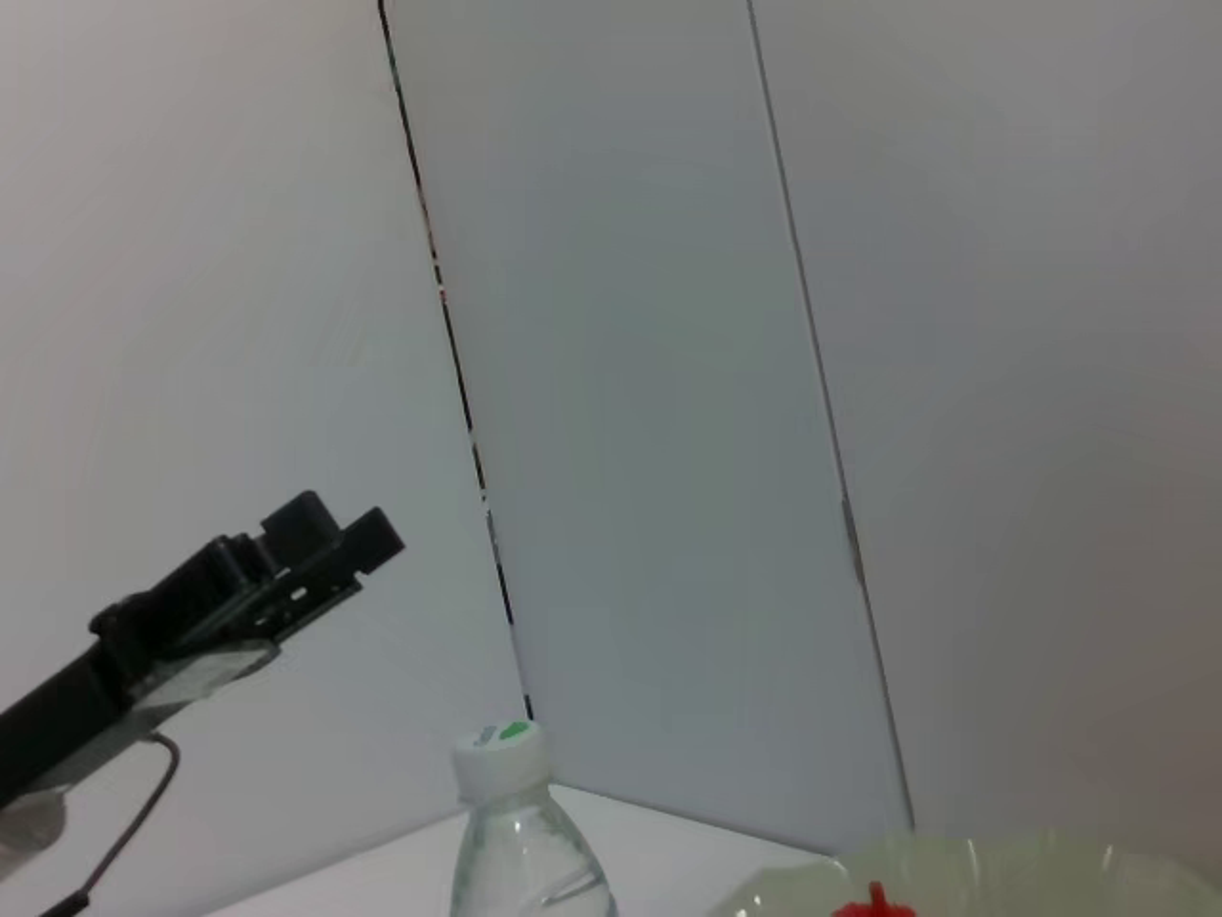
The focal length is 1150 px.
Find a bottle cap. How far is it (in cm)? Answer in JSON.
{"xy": [501, 751], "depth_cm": 38.6}
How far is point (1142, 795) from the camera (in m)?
0.520
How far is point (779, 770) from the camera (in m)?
0.719
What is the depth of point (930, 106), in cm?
54.1
